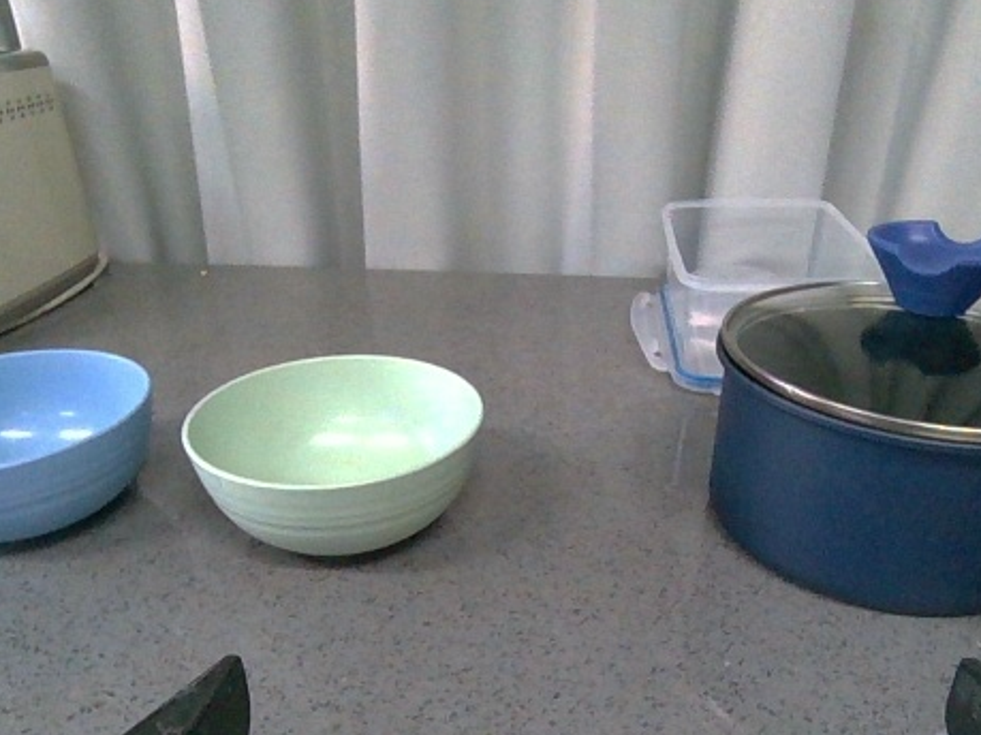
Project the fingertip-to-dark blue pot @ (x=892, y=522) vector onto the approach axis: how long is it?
20.6 cm
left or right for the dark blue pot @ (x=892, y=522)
right
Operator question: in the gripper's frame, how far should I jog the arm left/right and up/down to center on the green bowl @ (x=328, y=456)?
10.5 cm to the left / 13.8 cm down
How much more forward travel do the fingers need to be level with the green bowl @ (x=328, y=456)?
31.6 cm
